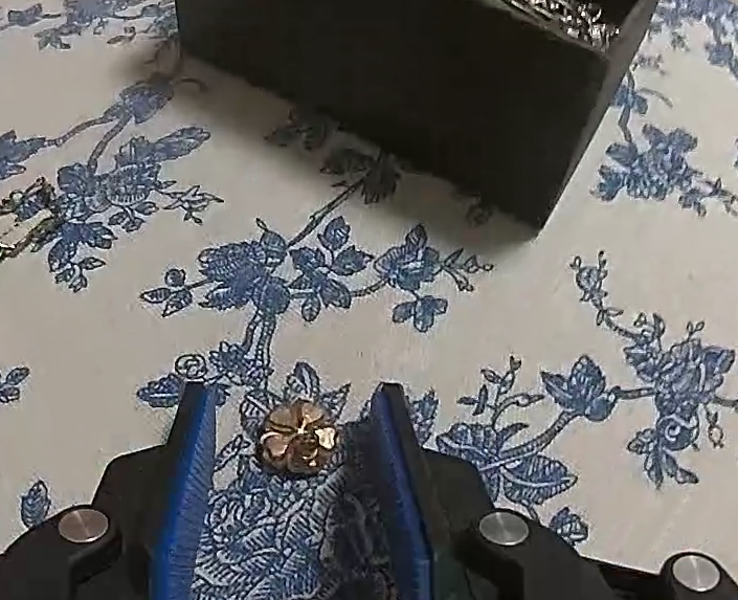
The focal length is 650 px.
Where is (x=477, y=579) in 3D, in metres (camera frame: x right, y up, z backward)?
(0.015, -0.037, -0.079)

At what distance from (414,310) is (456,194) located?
4.0cm

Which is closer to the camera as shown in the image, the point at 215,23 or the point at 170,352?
the point at 170,352

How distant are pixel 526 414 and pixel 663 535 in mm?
43

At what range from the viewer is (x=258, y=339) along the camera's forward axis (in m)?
0.141

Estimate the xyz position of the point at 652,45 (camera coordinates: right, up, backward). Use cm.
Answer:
(11.8, 10.0, -23.0)

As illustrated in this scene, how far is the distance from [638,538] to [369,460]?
0.201 ft

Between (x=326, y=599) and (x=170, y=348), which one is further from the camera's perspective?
(x=170, y=348)

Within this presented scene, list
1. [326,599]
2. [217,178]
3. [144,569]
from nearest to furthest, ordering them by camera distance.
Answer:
1. [144,569]
2. [326,599]
3. [217,178]

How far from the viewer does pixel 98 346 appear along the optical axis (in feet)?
0.445

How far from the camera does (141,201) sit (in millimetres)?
160

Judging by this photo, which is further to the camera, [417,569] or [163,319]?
[163,319]

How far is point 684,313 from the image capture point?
6.20 inches

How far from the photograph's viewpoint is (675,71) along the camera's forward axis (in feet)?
0.726

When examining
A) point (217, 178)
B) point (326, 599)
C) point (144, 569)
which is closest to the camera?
point (144, 569)

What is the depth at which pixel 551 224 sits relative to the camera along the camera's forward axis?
0.170 metres

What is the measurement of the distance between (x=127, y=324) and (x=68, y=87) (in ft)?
0.311

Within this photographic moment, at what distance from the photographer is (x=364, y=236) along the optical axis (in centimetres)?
16.1

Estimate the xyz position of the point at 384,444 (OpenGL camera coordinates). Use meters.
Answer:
(0.003, -0.025, -0.109)

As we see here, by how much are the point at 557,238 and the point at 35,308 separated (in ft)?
0.438

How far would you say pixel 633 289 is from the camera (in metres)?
0.160

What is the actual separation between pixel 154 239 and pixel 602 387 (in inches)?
4.48

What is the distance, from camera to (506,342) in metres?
0.147
